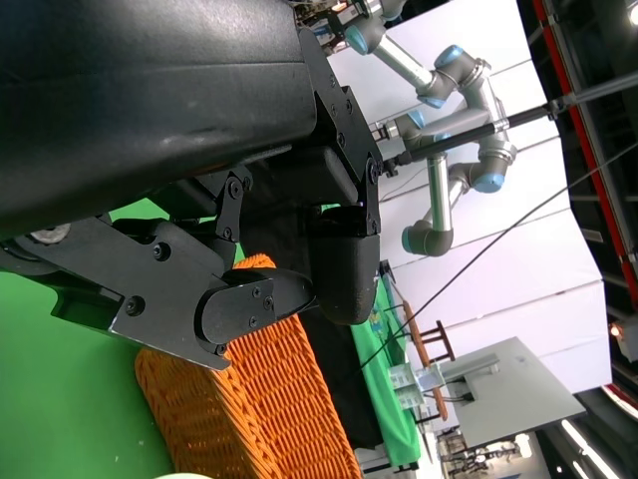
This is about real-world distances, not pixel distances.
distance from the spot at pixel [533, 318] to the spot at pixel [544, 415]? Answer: Roughly 3.2 feet
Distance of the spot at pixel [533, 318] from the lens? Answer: Roughly 6.5 feet
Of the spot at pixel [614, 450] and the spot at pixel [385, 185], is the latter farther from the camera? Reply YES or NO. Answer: NO
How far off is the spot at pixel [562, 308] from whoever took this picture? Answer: Roughly 6.4 feet
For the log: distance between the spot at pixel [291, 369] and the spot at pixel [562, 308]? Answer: Roughly 6.5 feet
